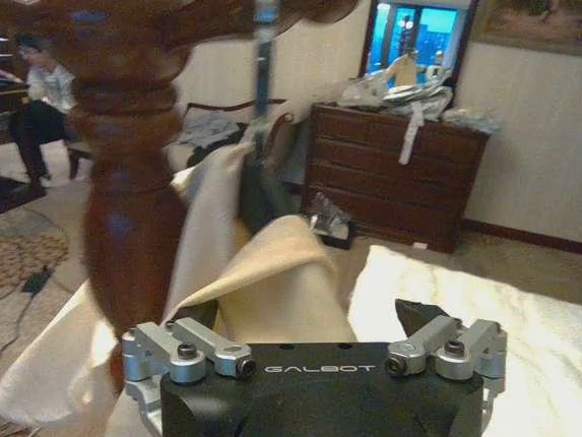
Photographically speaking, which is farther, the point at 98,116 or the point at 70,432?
the point at 70,432

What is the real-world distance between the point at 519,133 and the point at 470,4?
98.6 centimetres

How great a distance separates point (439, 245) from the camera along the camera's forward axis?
9.606 feet

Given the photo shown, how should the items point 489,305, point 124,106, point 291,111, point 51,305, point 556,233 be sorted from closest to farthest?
point 124,106, point 489,305, point 51,305, point 291,111, point 556,233

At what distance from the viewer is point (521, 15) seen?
8.762ft

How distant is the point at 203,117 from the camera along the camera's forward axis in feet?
11.205

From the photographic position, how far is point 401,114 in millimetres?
2687

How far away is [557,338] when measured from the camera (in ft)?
3.916

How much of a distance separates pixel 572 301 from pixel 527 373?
1880mm

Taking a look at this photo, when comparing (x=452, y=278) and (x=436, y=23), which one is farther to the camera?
(x=436, y=23)

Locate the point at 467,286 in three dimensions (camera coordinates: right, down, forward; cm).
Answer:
(61.3, 23.4, 139.0)

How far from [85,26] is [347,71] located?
10.270 feet

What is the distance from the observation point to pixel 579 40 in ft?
8.686

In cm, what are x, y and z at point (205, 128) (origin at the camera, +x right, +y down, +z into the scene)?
(-70.0, -74.0, 327.3)

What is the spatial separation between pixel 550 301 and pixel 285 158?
2.318 metres

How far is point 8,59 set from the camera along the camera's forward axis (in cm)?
373.5

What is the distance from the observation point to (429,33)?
282.9 cm

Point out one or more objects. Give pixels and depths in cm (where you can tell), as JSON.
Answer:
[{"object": "turned wooden coat stand", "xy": [127, 201], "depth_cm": 26.2}, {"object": "garment", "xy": [265, 277]}, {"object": "thin grey strip", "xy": [265, 28]}]
